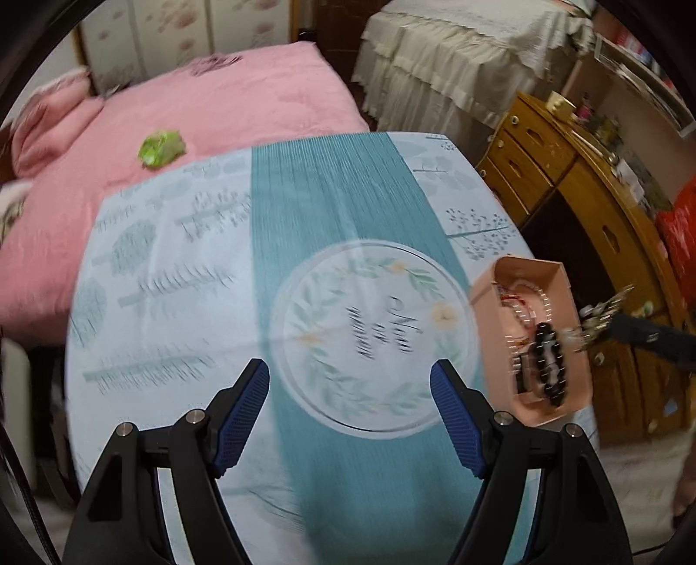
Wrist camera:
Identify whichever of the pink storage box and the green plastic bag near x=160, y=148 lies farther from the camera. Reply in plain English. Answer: The green plastic bag is the more distant one.
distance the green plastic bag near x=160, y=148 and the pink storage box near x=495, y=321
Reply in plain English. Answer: 76.3 cm
